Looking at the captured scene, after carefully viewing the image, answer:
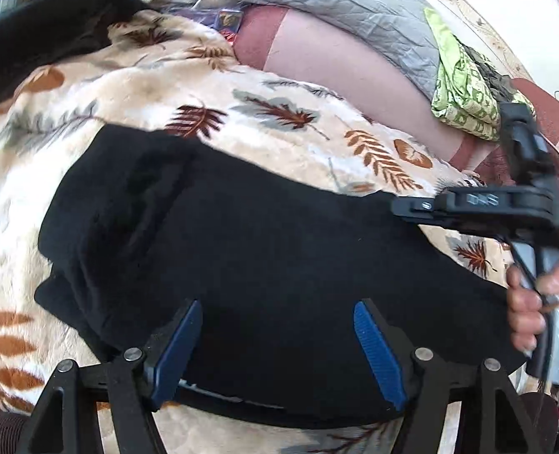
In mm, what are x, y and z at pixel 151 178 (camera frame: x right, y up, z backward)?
(-81, 31, -147)

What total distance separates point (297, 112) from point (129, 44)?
36.8cm

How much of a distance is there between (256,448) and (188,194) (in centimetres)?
15.8

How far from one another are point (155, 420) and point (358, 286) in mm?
159

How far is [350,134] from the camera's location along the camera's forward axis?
1.338ft

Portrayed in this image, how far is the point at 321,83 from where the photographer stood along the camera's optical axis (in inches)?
21.79

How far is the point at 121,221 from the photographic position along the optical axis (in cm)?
12.3

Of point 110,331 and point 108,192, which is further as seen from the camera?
point 108,192

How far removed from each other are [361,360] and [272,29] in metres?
0.65

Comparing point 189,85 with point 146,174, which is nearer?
point 146,174

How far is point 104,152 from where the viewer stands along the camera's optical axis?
0.462ft

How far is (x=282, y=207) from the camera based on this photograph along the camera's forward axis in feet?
0.63

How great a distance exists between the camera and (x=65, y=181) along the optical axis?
0.386 ft

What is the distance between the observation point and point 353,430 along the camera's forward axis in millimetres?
121

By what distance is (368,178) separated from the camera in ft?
1.10

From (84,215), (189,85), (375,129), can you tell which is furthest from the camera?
(375,129)

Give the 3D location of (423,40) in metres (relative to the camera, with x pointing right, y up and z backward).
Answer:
(0.370, 0.481, -0.448)

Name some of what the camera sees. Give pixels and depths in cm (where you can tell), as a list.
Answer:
- grey quilted pillow (343, 0)
- green patterned cloth (468, 92): 44.6 cm
- pink sheet (343, 63): 52.2 cm
